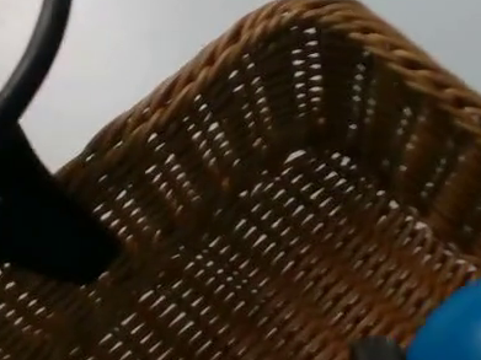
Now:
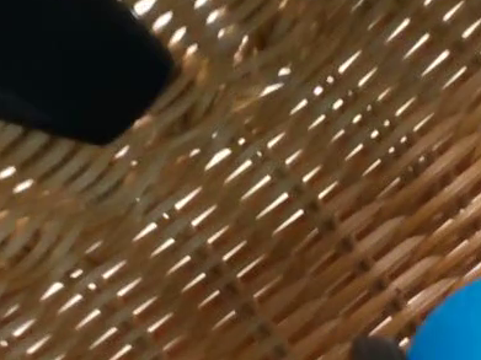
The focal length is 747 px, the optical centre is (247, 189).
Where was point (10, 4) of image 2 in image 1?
[45, 221]
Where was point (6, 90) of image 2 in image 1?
[40, 259]
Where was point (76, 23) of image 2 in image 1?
[72, 228]
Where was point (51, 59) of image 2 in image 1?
[60, 244]
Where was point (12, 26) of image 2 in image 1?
[45, 230]
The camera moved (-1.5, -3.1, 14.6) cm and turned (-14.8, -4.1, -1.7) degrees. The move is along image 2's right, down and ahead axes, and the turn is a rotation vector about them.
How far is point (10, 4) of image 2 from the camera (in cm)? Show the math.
Same point in image 1: (45, 221)
Lens distortion: small
With the camera's turn undone = (45, 221) rotated by (14.8, 4.1, 1.7) degrees = (100, 21)
Disparity in x = 100 − 10 = 90 px
Pixels from centre = 100 − 247 = -147 px
Depth = (focal length × move right − pixels from centre × move ahead) ÷ disparity = (747 × (-1.5) − (-147) × 14.6) ÷ 90 = (-1120.5 − (-2146.2)) ÷ 90 = 1025.7 ÷ 90 = 11.4 cm
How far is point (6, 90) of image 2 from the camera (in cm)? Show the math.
Same point in image 1: (40, 259)
Lens distortion: small
With the camera's turn undone = (40, 259) rotated by (14.8, 4.1, 1.7) degrees = (96, 60)
Disparity in x = 96 − 6 = 90 px
Pixels from centre = 96 − 247 = -151 px
Depth = (focal length × move right − pixels from centre × move ahead) ÷ disparity = (747 × (-1.5) − (-151) × 14.6) ÷ 90 = (-1120.5 − (-2204.6)) ÷ 90 = 1084.1 ÷ 90 = 12.0 cm
